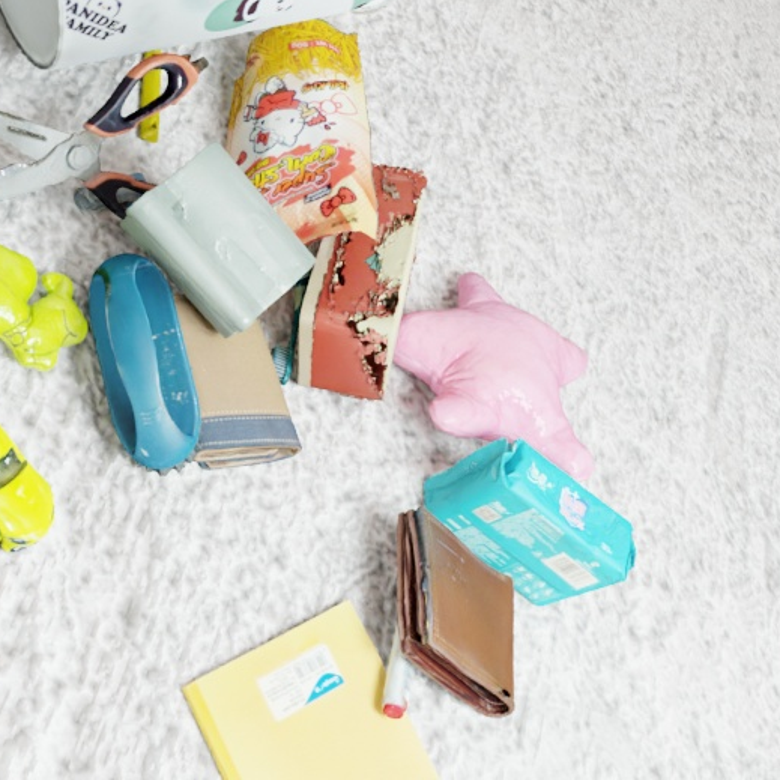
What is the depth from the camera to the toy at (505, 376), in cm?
102.7
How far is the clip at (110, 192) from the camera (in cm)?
94.4
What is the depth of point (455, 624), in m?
0.885
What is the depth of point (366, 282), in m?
0.936
